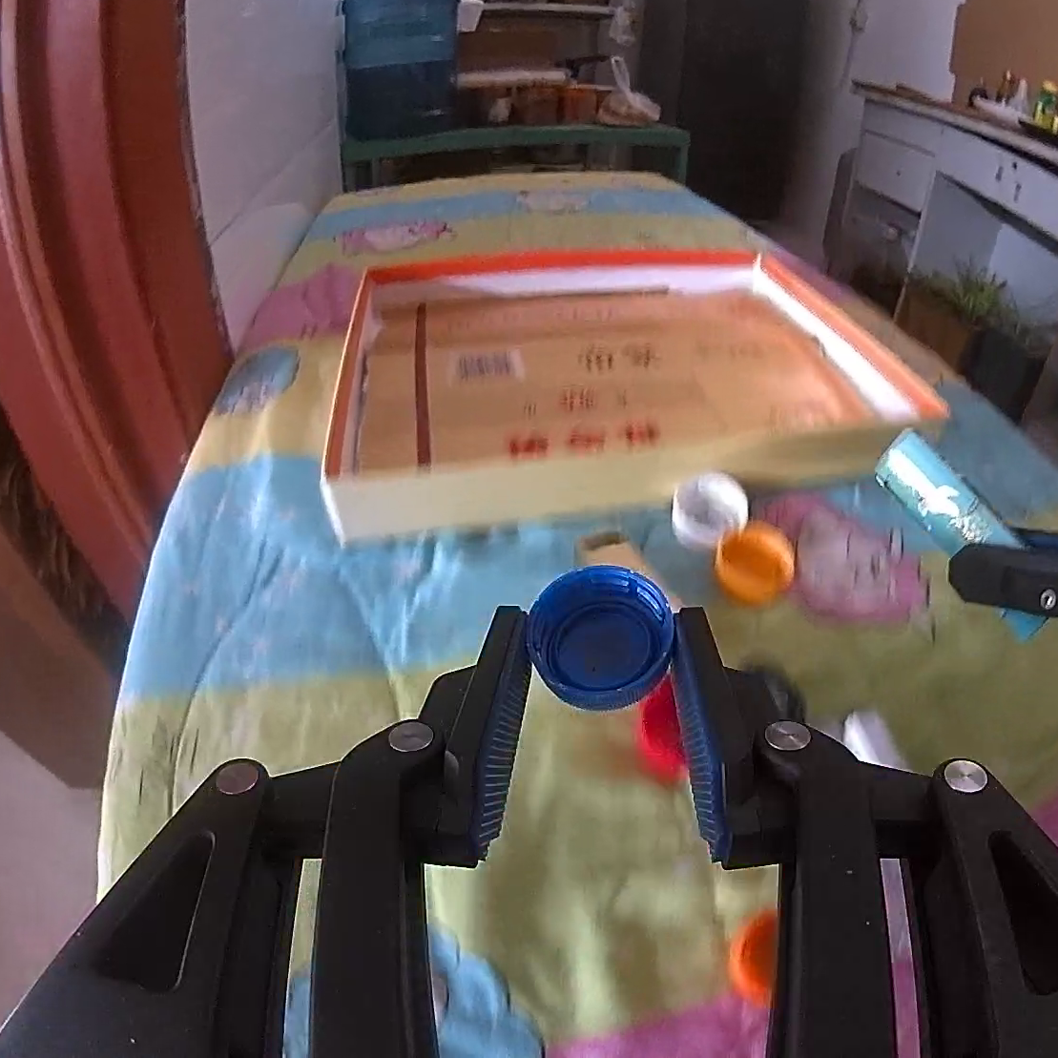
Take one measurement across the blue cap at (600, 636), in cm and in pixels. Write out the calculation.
True span ~ 3.0 cm
Edges: (600, 566), (600, 710)
Apparent span = 710 - 566 = 144 px
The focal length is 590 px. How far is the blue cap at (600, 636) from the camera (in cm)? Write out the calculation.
Depth = focal length * true span / apparent span = 590 * 3.0 / 144 = 12.3 cm
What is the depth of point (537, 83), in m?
1.146
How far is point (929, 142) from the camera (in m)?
1.195
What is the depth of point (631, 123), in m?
1.236
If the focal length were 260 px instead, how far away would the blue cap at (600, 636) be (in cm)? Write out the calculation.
Depth = focal length * true span / apparent span = 260 * 3.0 / 144 = 5.4 cm
